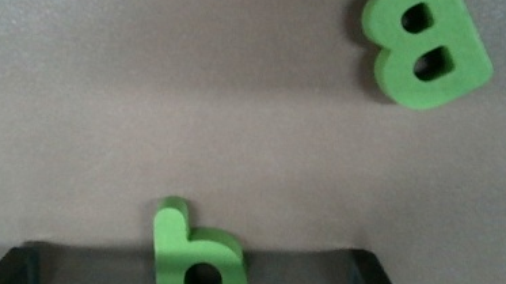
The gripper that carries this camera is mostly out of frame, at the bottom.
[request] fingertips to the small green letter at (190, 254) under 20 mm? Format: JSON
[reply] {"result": false}
